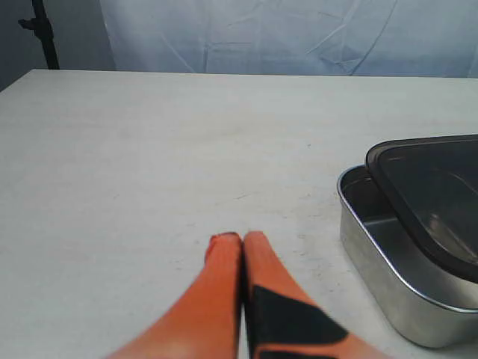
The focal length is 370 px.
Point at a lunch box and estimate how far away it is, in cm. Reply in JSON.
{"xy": [388, 262], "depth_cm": 25.0}
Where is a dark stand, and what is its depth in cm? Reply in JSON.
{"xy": [42, 33], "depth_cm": 66.9}
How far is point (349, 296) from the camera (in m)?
0.297
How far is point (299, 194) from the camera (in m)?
0.396
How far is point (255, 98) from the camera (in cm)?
58.3
